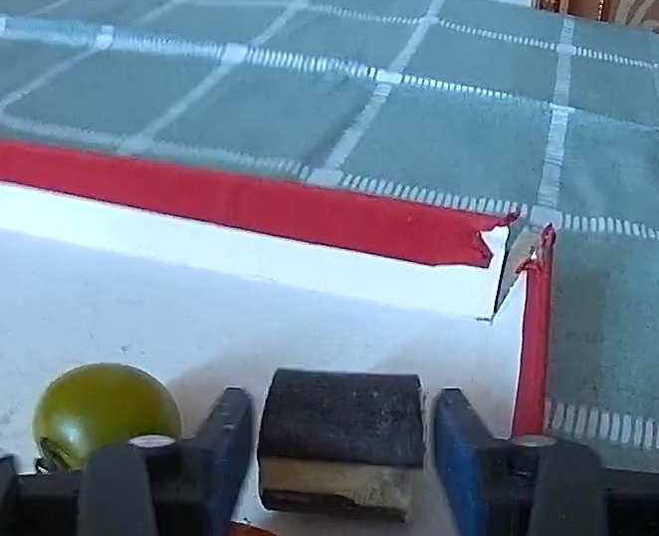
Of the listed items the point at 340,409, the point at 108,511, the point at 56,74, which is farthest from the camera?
the point at 56,74

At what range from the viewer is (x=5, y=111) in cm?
34.2

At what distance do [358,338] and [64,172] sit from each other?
0.113 metres

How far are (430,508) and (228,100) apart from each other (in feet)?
0.794

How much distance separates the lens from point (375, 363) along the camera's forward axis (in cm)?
20.8

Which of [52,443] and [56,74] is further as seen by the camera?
[56,74]

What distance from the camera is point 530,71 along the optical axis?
0.395m

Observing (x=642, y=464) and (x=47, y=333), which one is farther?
(x=47, y=333)

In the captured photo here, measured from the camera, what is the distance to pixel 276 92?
1.192 ft

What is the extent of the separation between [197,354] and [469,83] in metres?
0.234

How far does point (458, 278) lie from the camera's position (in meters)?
0.220

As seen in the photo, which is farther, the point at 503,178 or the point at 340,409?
the point at 503,178

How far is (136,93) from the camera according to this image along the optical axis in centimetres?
36.2

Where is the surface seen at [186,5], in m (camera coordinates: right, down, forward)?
(-0.097, -0.176, 0.476)

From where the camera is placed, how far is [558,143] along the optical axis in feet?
1.075

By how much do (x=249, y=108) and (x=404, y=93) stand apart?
78 millimetres

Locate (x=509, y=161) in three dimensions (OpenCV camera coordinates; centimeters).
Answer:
(7.8, -4.5, 31.3)

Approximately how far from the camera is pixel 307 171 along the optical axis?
30.2cm

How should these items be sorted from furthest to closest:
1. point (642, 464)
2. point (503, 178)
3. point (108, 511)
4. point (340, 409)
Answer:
point (503, 178) → point (642, 464) → point (340, 409) → point (108, 511)

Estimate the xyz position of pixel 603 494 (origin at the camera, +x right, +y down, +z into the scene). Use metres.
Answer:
(0.031, 0.026, 0.079)

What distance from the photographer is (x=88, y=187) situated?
23.8 centimetres

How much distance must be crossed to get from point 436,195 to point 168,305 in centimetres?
11.9

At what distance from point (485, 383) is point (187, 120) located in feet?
0.659
